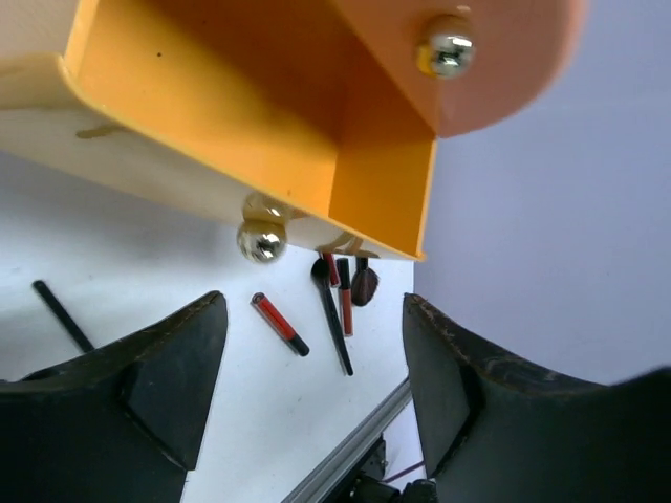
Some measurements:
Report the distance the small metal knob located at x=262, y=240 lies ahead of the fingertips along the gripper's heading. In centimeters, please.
3.9 cm.

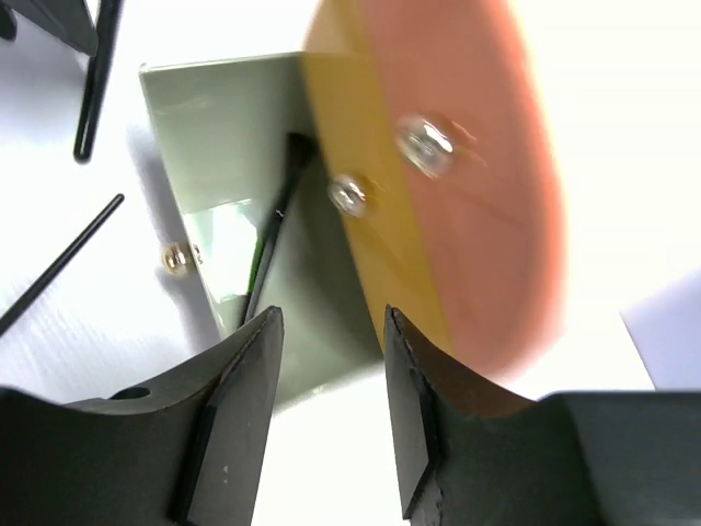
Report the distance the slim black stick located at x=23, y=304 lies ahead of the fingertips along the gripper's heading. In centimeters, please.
8.1 cm.

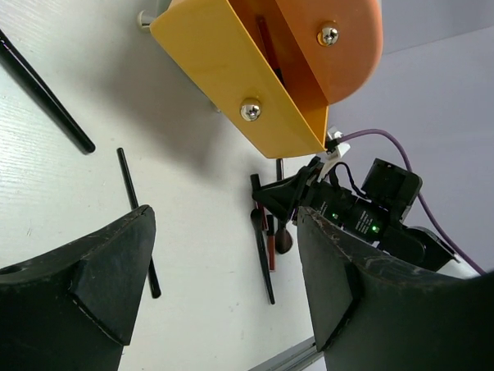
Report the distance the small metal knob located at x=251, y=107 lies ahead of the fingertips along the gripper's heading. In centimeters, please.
16.9 cm.

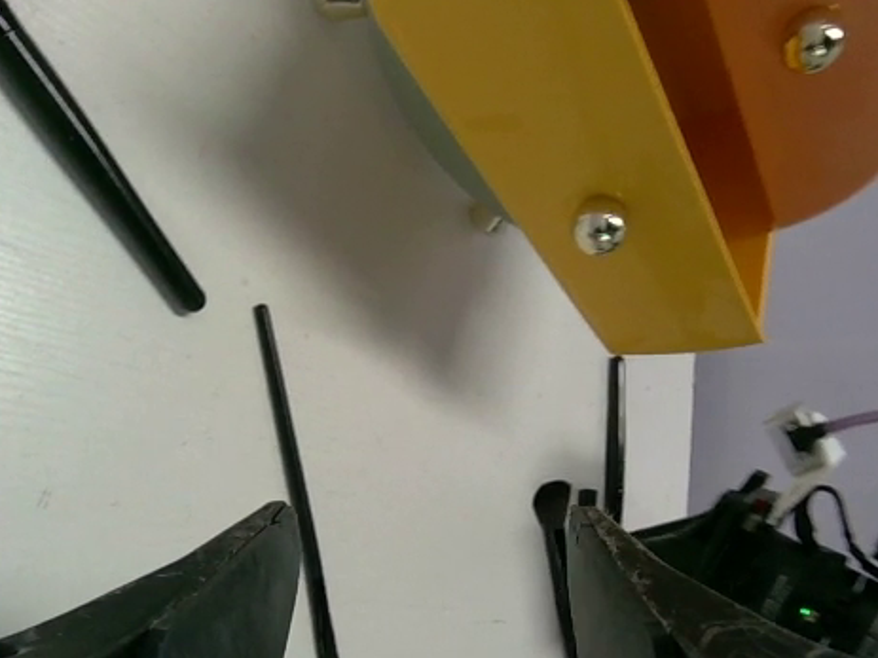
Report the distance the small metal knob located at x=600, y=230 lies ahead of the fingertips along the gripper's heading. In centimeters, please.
16.4 cm.

